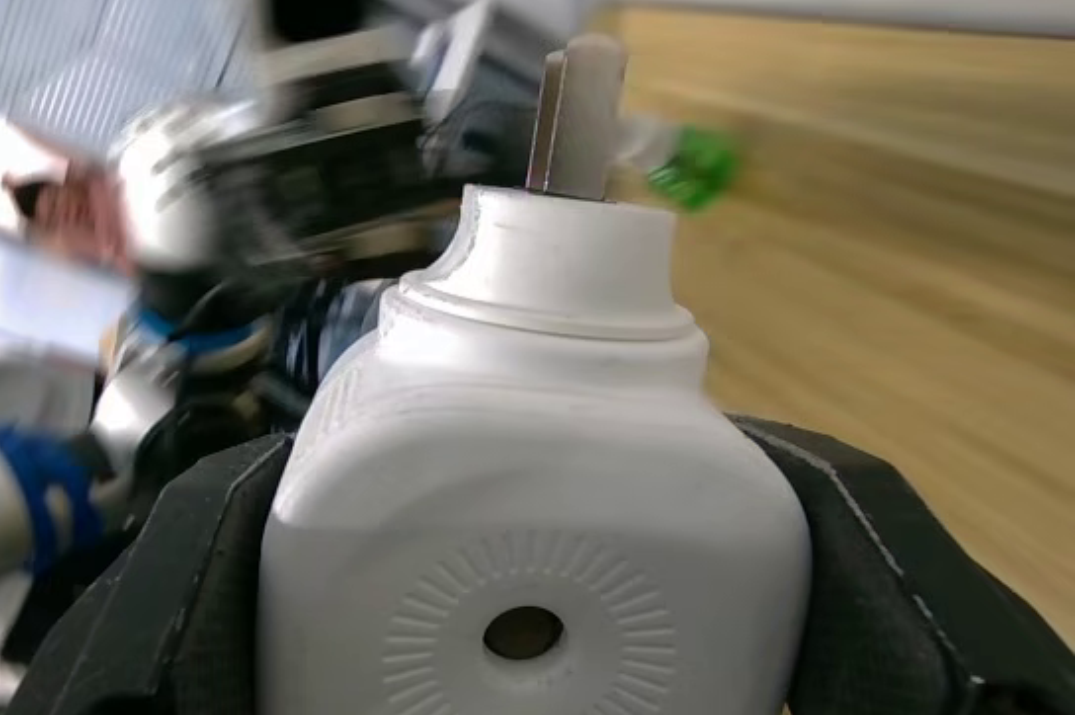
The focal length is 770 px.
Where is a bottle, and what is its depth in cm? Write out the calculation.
Pixel: (536, 563)
Endpoints: (271, 515), (801, 515)
Size in pixels = 801 - 271 = 530 px
Physical size: about 5.2 cm
Distance from the camera = focal length * physical size / size in pixels = 770 * 5.2 / 530 = 7.6 cm
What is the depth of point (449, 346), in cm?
7.8
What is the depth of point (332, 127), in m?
0.209
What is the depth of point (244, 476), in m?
0.082
